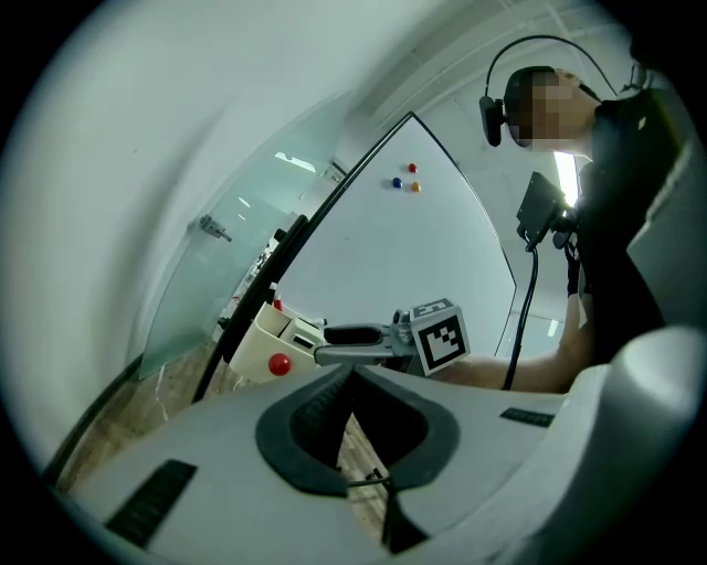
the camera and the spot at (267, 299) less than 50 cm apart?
Yes.
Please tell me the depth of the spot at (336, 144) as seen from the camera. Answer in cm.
Somewhere near 147.2 cm.
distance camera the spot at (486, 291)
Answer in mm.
Approximately 620 mm.
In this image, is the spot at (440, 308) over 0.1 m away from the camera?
Yes.
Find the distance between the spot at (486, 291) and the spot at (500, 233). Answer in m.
I'd say 3.047 m.
